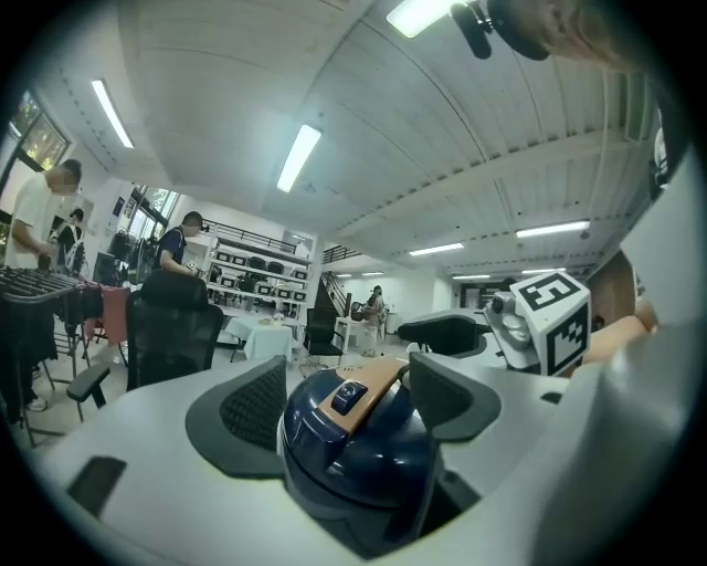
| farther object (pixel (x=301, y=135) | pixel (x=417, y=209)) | Pixel (x=417, y=209). |
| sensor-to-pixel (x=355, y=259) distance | 5.74 meters. |
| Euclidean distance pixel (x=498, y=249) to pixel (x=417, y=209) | 2.52 meters. |
